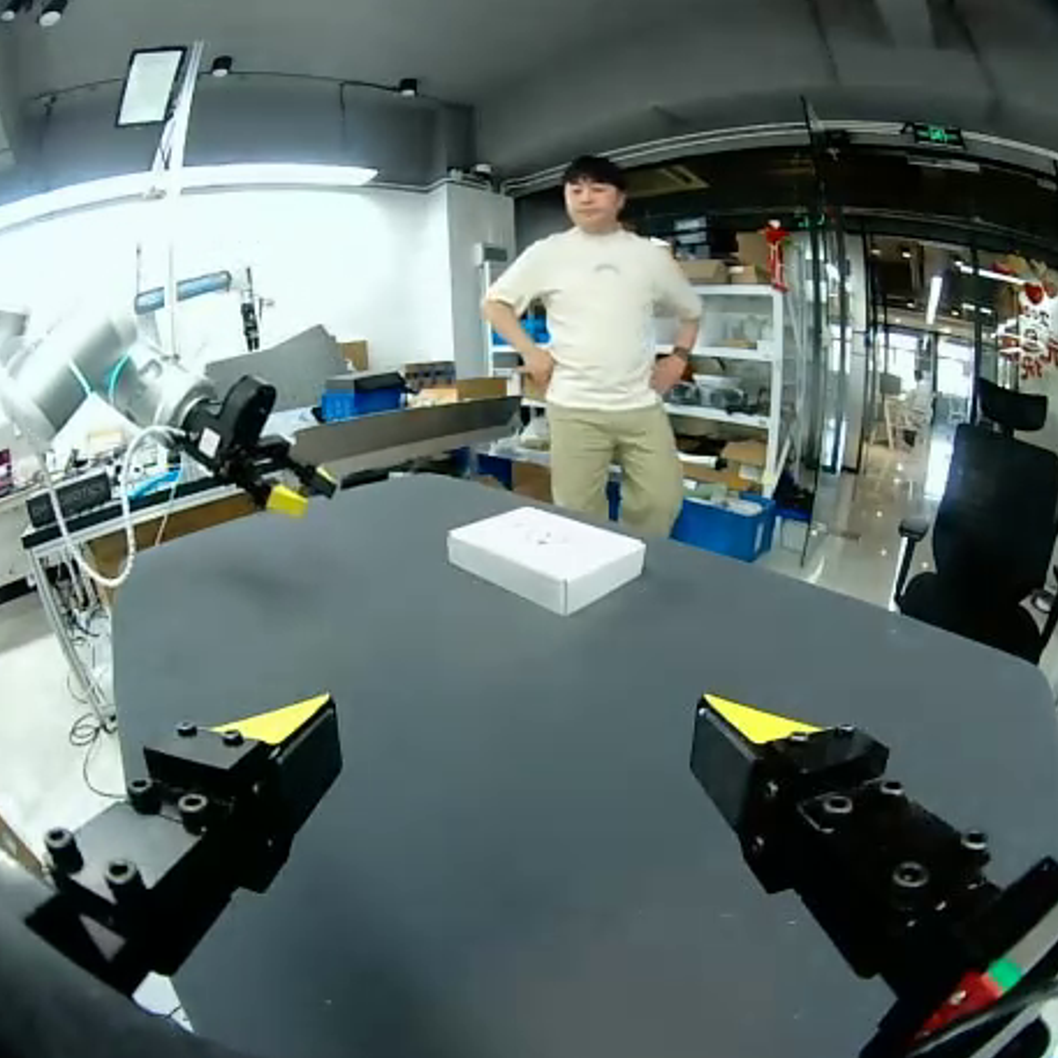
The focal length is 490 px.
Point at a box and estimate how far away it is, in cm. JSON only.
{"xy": [545, 559], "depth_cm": 53.4}
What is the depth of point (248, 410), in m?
0.453
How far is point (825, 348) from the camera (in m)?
2.253
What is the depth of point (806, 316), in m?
2.152
